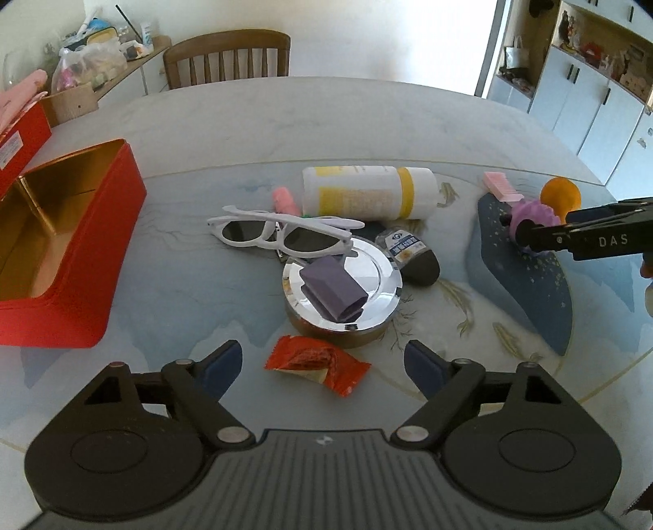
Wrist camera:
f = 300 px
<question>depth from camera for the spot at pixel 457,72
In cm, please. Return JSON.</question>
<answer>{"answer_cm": 103.5}</answer>
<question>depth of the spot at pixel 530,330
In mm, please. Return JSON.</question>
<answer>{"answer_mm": 195}</answer>
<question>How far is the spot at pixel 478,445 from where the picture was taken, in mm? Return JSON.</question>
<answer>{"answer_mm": 48}</answer>
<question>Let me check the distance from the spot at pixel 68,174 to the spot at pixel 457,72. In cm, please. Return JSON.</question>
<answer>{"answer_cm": 140.7}</answer>
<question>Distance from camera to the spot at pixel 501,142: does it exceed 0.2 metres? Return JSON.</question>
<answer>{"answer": true}</answer>
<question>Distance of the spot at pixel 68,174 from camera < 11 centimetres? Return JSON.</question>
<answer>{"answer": false}</answer>
